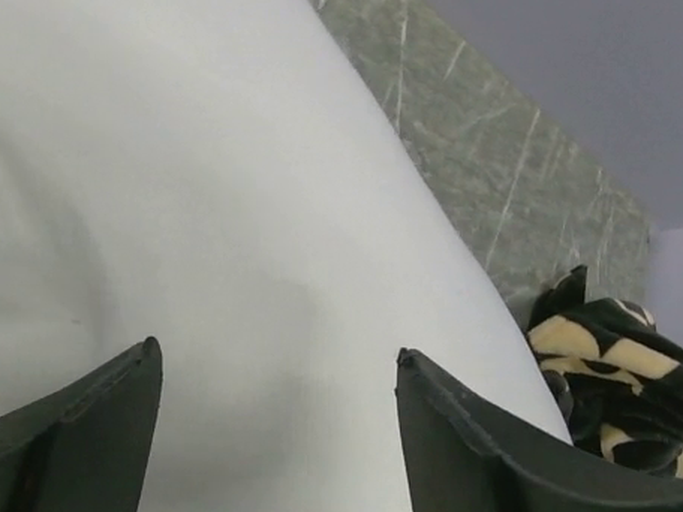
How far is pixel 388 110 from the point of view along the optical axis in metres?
0.546

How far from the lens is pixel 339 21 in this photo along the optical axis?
514mm

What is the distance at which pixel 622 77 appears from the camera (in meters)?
0.654

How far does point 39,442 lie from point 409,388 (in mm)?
81

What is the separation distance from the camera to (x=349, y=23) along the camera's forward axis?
0.523 meters

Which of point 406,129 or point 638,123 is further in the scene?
point 638,123

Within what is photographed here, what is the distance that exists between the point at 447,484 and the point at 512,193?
0.607 m

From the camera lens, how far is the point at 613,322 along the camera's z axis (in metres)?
0.550

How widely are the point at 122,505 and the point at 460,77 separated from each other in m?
0.587

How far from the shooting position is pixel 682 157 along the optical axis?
2.543 feet

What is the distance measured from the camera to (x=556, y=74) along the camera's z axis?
26.25 inches

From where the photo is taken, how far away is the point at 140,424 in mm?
126

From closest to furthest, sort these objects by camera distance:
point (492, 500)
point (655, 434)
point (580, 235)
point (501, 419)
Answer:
1. point (492, 500)
2. point (501, 419)
3. point (655, 434)
4. point (580, 235)

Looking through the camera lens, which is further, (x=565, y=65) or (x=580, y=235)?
(x=580, y=235)

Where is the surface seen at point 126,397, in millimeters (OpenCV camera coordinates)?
(-44, 29, 116)

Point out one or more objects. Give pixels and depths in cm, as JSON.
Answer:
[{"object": "pillowcase", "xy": [626, 392], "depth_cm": 52.8}]

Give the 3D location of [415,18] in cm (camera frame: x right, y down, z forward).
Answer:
(7.1, -22.9, 58.4)

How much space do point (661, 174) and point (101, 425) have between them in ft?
2.850
